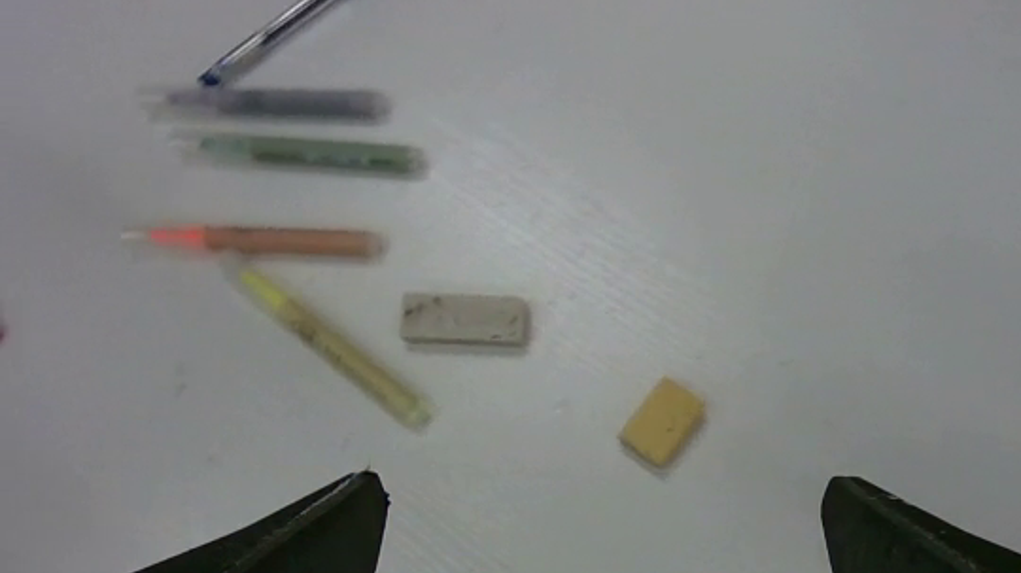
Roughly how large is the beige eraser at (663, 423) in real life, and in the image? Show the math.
Physical size ~ 3.4 cm
Opposite edges: (639, 454), (690, 390)
Size in pixels = sqrt((690 - 639)**2 + (454 - 390)**2) = 82 px
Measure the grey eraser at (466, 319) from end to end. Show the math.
Physical size ~ 5.4 cm
Opposite edges: (403, 318), (528, 321)
Size in pixels = sqrt((528 - 403)**2 + (321 - 318)**2) = 125 px
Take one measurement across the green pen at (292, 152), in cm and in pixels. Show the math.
Physical size ~ 12.1 cm
Opposite edges: (177, 144), (426, 163)
Size in pixels = sqrt((426 - 177)**2 + (163 - 144)**2) = 250 px
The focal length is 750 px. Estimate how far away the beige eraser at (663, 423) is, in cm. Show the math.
Distance from the camera = focal length * physical size / size in pixels = 750 * 3.4 / 82 = 31.1 cm
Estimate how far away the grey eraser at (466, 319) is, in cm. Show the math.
Distance from the camera = focal length * physical size / size in pixels = 750 * 5.4 / 125 = 32.4 cm
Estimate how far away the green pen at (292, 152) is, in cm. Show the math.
Distance from the camera = focal length * physical size / size in pixels = 750 * 12.1 / 250 = 36.3 cm
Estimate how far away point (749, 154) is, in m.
0.344
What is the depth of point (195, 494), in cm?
31.6
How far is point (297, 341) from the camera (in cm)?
33.0
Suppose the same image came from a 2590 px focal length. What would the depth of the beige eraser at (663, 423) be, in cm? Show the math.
Distance from the camera = focal length * physical size / size in pixels = 2590 * 3.4 / 82 = 107.4 cm
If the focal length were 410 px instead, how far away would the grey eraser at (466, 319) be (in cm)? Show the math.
Distance from the camera = focal length * physical size / size in pixels = 410 * 5.4 / 125 = 17.7 cm
